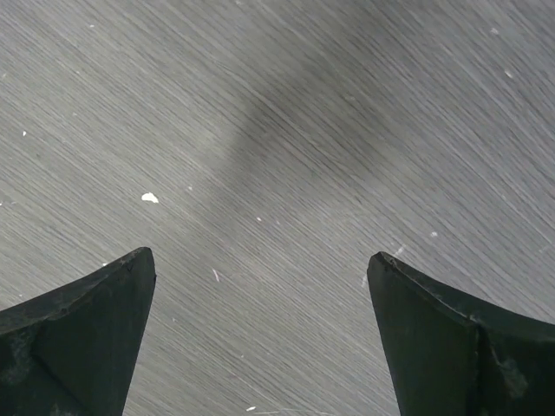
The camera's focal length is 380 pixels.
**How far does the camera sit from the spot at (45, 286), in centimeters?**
26.1cm.

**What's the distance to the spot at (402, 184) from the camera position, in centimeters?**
21.1cm.

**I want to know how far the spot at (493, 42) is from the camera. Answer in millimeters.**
181mm.

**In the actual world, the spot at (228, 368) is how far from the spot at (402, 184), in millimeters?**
183mm.

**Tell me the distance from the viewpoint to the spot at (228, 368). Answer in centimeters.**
27.7cm.

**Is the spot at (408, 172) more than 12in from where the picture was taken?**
No.

